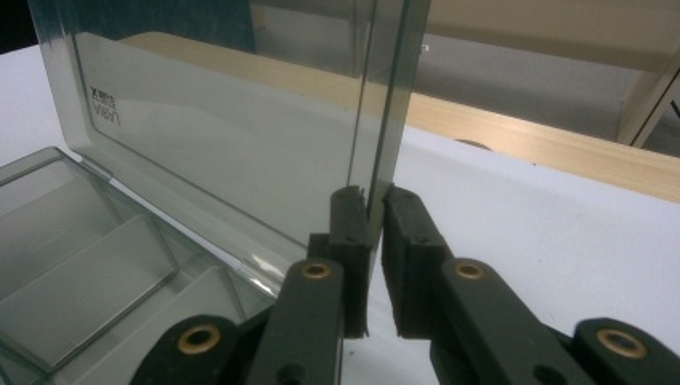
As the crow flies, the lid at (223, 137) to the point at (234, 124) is 11 mm.
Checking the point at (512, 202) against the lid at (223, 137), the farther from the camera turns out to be the point at (512, 202).
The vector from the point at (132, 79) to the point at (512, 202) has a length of 217 mm.
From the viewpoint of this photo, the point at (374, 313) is 159 mm away.
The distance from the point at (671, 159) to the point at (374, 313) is 275 mm.
